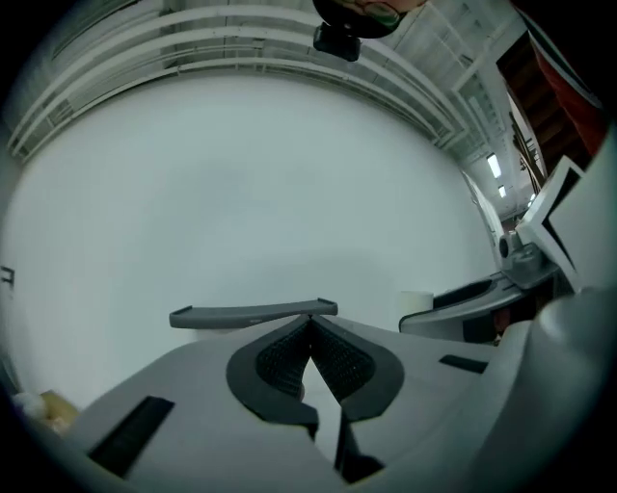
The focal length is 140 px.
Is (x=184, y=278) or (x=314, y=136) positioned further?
(x=314, y=136)

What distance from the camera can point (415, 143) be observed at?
0.95m

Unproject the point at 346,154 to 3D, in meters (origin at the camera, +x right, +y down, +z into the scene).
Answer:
(0.151, -0.369, 0.528)

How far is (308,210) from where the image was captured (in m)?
0.39

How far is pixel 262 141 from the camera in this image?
1.386 ft

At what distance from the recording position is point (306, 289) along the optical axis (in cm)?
32.1

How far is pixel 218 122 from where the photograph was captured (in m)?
0.40

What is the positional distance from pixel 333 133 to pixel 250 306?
73.7 centimetres

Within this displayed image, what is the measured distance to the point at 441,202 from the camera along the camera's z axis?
0.72 meters

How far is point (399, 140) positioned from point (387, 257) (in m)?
1.00

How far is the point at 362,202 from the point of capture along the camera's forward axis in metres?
0.46

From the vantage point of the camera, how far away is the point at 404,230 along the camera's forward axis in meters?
0.48

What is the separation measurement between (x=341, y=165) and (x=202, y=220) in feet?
1.57

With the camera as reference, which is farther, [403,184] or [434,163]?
[434,163]

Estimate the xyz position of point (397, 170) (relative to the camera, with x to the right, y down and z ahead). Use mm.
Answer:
(451, -380, 633)

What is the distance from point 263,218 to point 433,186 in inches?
41.97

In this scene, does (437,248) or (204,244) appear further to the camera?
(437,248)

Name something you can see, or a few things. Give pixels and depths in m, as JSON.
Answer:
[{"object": "holder", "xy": [254, 313], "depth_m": 0.208}]
